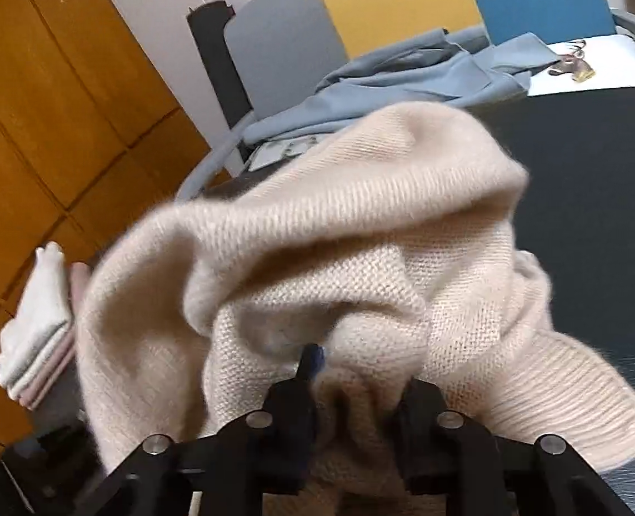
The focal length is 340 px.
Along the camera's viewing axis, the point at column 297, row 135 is 0.78 m out.
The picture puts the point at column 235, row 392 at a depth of 0.10 m.
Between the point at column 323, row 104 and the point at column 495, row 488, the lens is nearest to the point at column 495, row 488.
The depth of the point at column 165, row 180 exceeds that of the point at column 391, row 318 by 1.20 m.
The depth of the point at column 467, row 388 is 0.10 m.
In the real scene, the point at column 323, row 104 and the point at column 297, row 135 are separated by 0.10 m, point to point.
